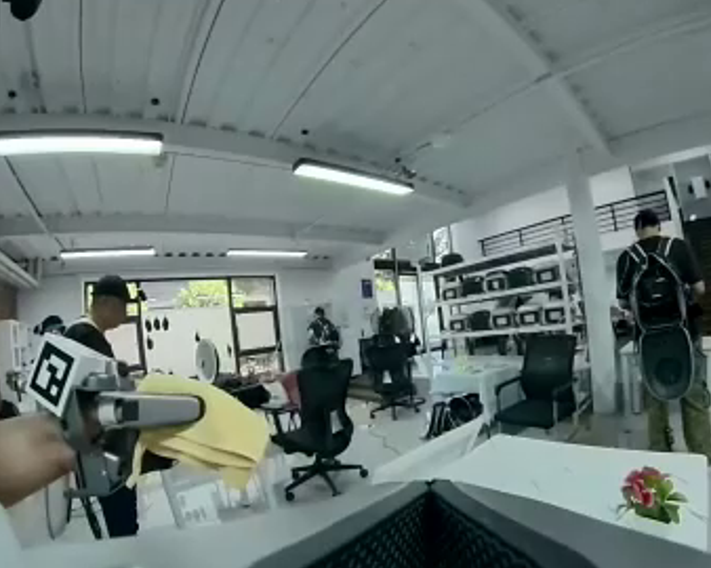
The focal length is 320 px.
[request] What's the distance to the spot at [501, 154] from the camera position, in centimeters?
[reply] 305.4 centimeters or so.
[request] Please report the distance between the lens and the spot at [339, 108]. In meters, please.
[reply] Maybe 2.400 meters.
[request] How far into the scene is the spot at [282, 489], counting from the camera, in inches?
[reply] About 88.2 inches from the camera.
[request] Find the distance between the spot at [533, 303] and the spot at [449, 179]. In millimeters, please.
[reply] Best guess: 1779 millimeters.
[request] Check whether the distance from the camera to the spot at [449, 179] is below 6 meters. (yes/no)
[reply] Yes
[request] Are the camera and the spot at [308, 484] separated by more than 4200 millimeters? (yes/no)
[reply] No
